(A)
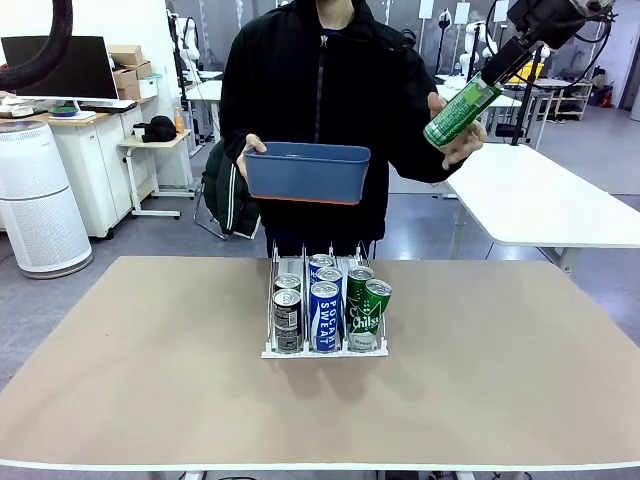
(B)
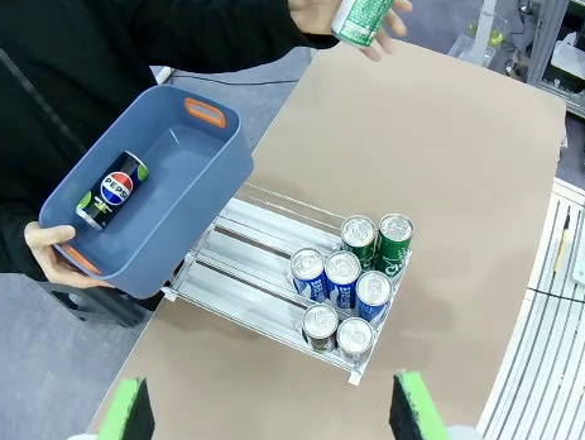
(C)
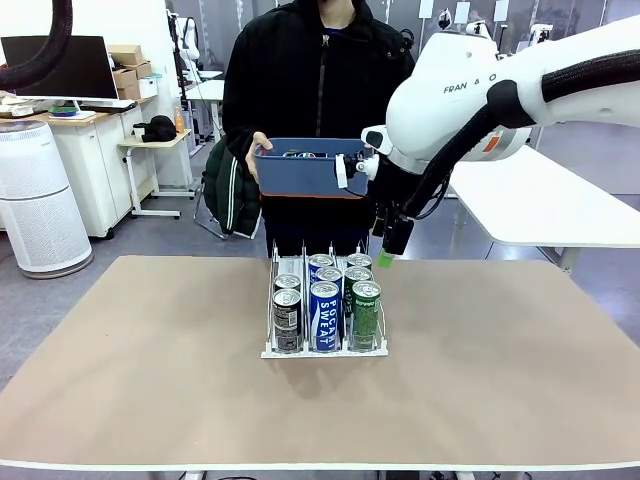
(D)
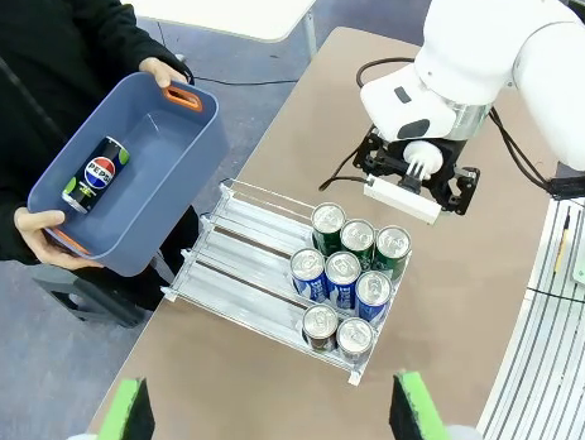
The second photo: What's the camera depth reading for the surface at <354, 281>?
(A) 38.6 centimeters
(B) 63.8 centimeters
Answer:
(B) 63.8 centimeters
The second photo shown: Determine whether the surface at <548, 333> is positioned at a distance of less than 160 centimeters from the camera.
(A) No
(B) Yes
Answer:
(B) Yes
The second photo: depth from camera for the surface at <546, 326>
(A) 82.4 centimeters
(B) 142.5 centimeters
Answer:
(A) 82.4 centimeters
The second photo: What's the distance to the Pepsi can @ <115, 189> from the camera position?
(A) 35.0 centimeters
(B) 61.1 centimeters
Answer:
(B) 61.1 centimeters
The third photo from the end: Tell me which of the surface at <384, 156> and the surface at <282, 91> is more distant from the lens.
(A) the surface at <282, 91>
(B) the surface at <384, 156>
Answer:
(A) the surface at <282, 91>
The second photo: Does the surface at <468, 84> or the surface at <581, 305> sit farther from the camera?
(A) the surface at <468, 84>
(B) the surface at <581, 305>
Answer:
(A) the surface at <468, 84>
